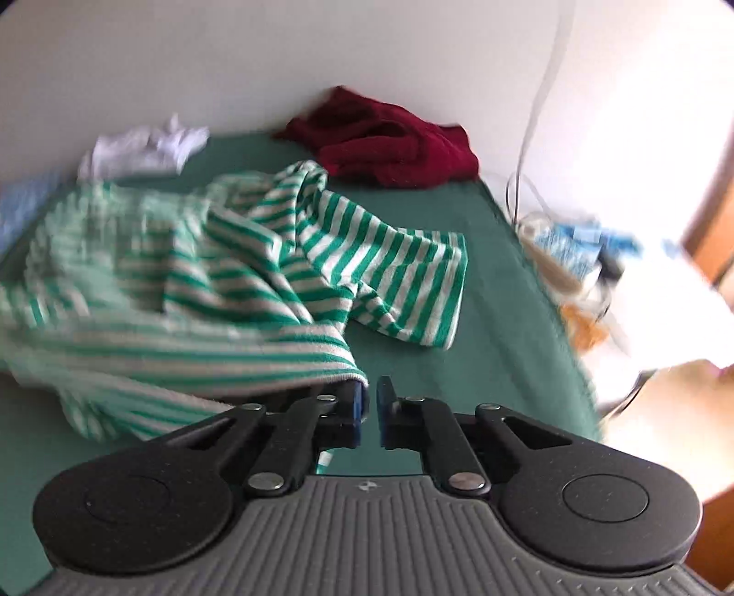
[request] Measured from the camera, is the spot at column 207, row 94 farther than the spot at column 393, row 301?
[reply] Yes.
[request] Depth reading at the spot at column 350, row 169? [millimeters] Digits only.
[reply] 397
[request] Please report the distance between the lens and the spot at column 310, row 225. [millimeters] Digits only.
[reply] 323
[request] distance from the spot at column 310, row 225 to the spot at column 393, row 301? [millimeters] Digits only.
[reply] 114
